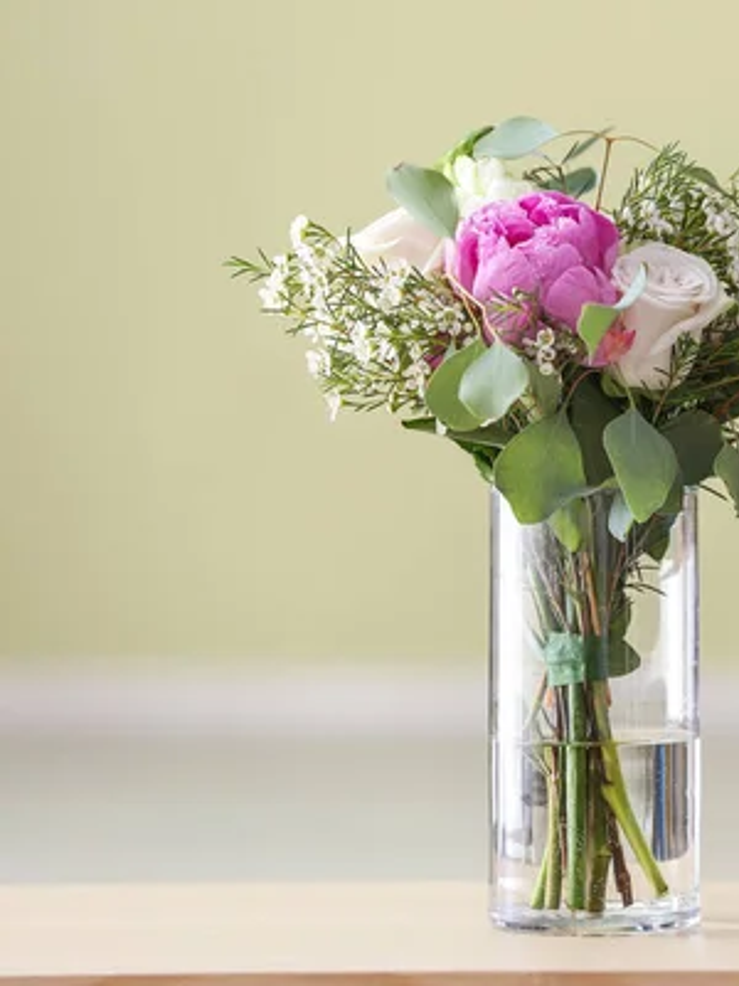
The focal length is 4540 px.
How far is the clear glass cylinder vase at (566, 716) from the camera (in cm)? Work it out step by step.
Edge pixels: (596, 498), (596, 933)
True size ≈ 21.9 cm
Size in pixels = 933 - 498 = 435 px
Depth = focal length * true size / size in pixels = 4540 * 21.9 / 435 = 228.6 cm
